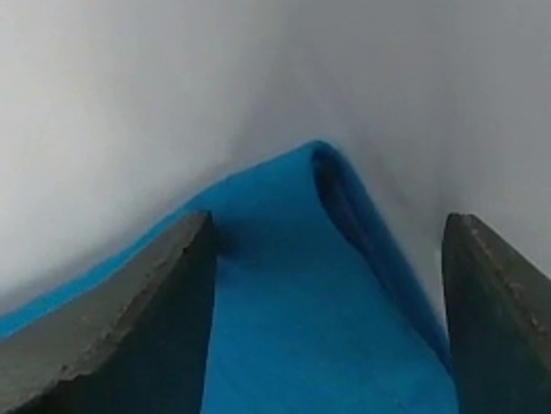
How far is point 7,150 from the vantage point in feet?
0.572

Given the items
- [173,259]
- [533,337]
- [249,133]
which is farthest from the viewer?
[249,133]

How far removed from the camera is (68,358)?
0.085 m

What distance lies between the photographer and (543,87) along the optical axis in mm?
137

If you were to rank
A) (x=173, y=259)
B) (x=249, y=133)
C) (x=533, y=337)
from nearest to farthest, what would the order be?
(x=533, y=337), (x=173, y=259), (x=249, y=133)

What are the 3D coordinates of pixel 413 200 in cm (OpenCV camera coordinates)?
(2.5, -0.1, 15.0)

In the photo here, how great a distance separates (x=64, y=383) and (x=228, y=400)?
98 mm

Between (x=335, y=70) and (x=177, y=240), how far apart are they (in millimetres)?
42

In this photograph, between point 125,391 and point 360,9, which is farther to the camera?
point 360,9

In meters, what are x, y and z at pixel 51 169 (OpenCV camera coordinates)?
(-0.046, -0.008, 0.172)

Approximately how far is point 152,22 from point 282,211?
43 mm

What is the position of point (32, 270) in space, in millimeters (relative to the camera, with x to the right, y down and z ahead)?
(-52, 14, 181)

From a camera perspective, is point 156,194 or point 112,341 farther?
point 156,194

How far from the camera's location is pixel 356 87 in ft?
0.483

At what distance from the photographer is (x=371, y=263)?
155 millimetres

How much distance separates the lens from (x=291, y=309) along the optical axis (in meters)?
0.161

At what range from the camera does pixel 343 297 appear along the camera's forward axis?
15.8cm

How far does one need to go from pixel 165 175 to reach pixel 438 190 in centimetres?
5.4

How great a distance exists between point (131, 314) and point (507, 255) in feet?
0.183

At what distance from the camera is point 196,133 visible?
0.524 feet

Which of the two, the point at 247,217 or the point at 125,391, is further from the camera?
the point at 247,217

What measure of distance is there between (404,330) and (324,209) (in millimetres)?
28

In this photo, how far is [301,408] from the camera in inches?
6.53
